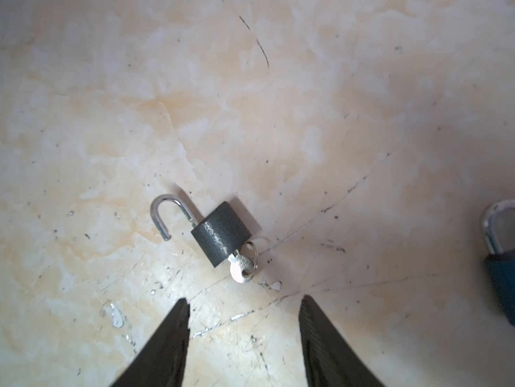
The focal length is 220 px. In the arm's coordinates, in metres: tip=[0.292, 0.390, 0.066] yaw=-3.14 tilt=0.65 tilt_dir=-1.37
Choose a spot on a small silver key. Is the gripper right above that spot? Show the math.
Small silver key: at (241, 268)
Where the gripper would land: (251, 283)
Gap right in the picture ≈ -0.007 m
Gap up in the picture ≈ 0.009 m
Picture right, in the arm's axes = (cos(yaw), sin(yaw)) = (cos(-3.14), sin(-3.14)) = (-1.000, -0.002)
Picture up, in the arm's axes = (-sin(yaw), cos(yaw)) = (0.002, -1.000)
Move = gap right × picture right + gap up × picture up = -0.007 × (-1.000, -0.002) + 0.009 × (0.002, -1.000) = (0.007, -0.009) m
Target = tip + move = (0.292, 0.390) + (0.007, -0.009) = (0.299, 0.381) m
Length of the move = √(0.007² + (-0.009)²) = 0.011 m
Lined up (within 0.02 m)? 0.011 < 0.02, so yes
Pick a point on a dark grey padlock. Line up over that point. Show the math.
Dark grey padlock: at (220, 236)
Where the gripper would land: (251, 283)
Gap right in the picture ≈ -0.019 m
Gap up in the picture ≈ 0.029 m
Picture right, in the arm's axes = (cos(yaw), sin(yaw)) = (cos(-3.14), sin(-3.14)) = (-1.000, -0.002)
Picture up, in the arm's axes = (-sin(yaw), cos(yaw)) = (0.002, -1.000)
Move = gap right × picture right + gap up × picture up = -0.019 × (-1.000, -0.002) + 0.029 × (0.002, -1.000) = (0.019, -0.029) m
Target = tip + move = (0.292, 0.390) + (0.019, -0.029) = (0.311, 0.361) m
Length of the move = √(0.019² + (-0.029)²) = 0.035 m
Lined up already (within 0.02 m)? 0.035 ≥ 0.02, so no
